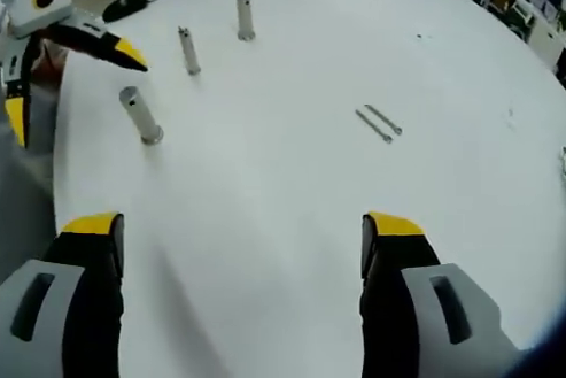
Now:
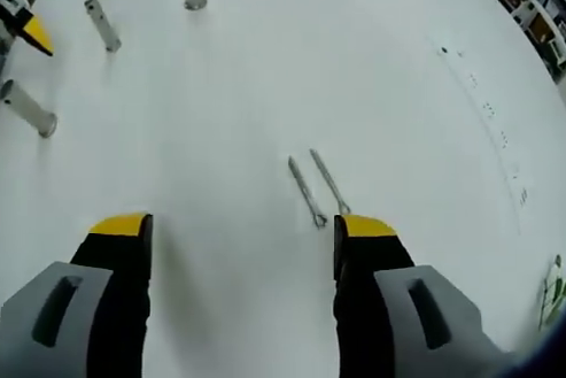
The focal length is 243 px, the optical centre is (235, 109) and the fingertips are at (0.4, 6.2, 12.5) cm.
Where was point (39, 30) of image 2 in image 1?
[132, 50]
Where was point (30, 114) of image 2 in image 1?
[142, 120]
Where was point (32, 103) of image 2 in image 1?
[146, 110]
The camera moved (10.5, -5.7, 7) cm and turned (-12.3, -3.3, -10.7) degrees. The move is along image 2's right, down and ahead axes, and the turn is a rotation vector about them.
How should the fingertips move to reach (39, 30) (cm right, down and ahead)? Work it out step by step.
Same point in image 1: (132, 50)
Lens distortion: too large to triangulate
Estimated depth: about 18.1 cm
Right of the camera: about -20.3 cm
Down from the camera: about -8.2 cm
From the fingertips = (right, down, depth) - fingertips = (-20.3, -8.2, 18.1) - (0.4, 6.2, 12.5) = (-20.7, -14.4, 5.6) cm
Would the fingertips close on that exact spot? no
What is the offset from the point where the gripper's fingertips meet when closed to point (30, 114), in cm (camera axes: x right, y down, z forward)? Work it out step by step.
Same point in image 1: (142, 120)
Lens distortion: too large to triangulate
Estimated depth: about 15.4 cm
Right of the camera: about -17.6 cm
Down from the camera: about 0.4 cm
From the fingertips = (right, down, depth) - fingertips = (-17.6, 0.4, 15.4) - (0.4, 6.2, 12.5) = (-18.0, -5.8, 2.9) cm
Would the fingertips close on that exact spot? no
